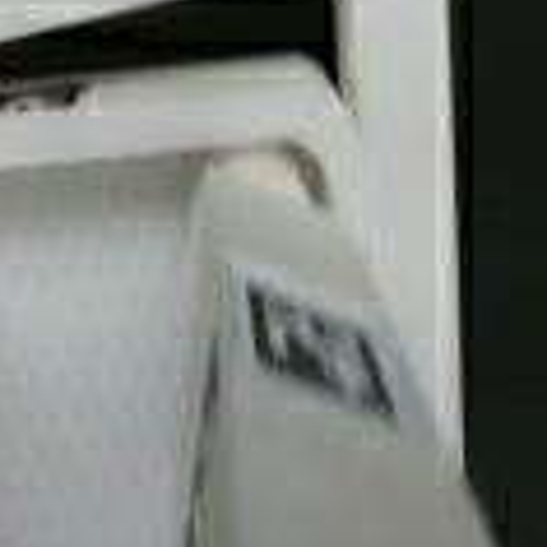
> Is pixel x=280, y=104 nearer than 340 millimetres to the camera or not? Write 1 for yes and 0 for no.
1
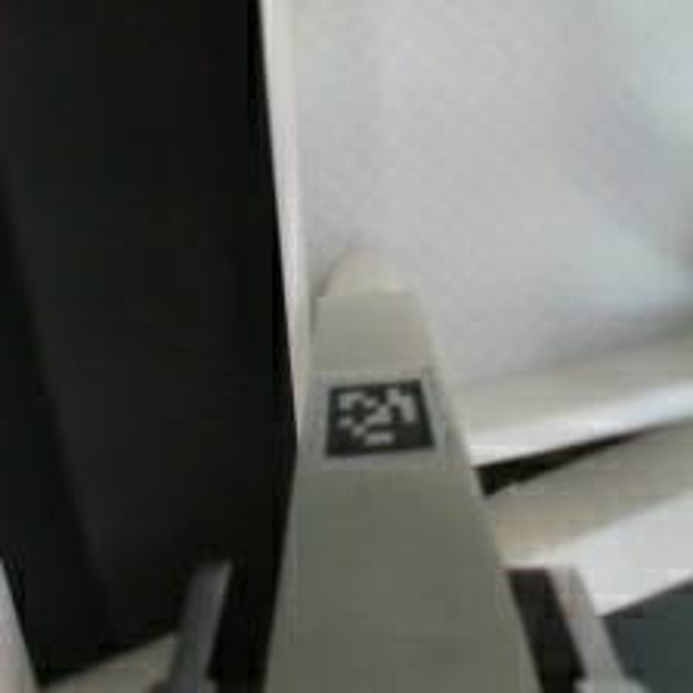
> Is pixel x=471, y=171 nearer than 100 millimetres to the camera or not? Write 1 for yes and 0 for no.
0
